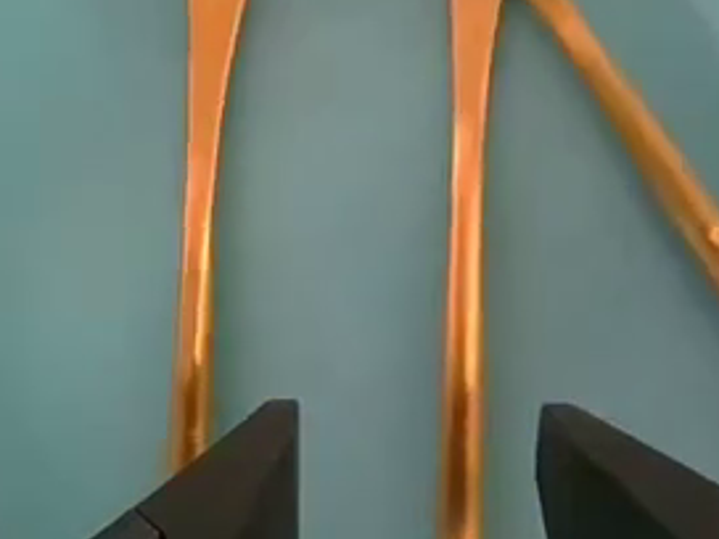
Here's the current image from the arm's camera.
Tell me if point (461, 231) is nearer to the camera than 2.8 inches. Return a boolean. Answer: False
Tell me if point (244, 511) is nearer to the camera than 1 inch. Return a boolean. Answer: False
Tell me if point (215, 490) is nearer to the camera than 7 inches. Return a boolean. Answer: True
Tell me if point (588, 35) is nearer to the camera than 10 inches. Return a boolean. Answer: True
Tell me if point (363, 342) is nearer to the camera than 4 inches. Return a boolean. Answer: False
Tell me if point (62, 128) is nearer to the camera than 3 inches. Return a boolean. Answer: False
